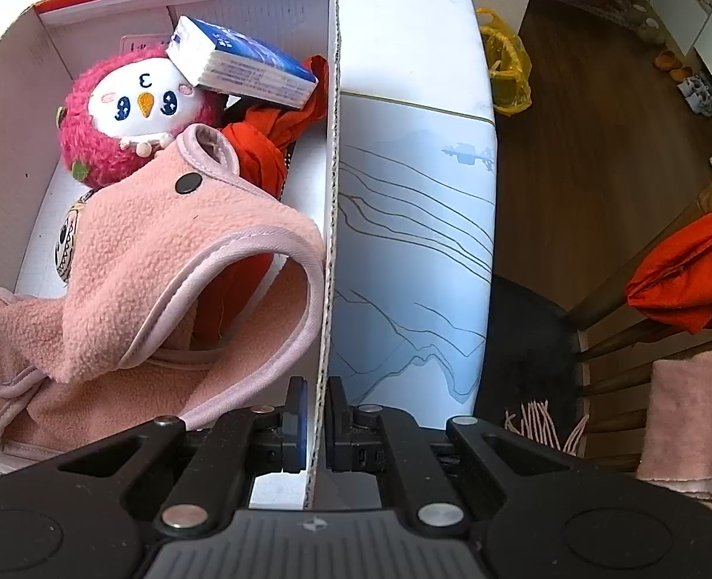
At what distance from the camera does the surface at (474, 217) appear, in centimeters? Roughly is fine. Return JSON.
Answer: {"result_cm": 26}
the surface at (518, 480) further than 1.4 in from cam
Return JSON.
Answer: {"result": true}
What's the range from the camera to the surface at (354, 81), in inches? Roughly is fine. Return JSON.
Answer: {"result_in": 12}
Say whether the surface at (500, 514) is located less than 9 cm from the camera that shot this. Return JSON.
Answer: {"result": true}
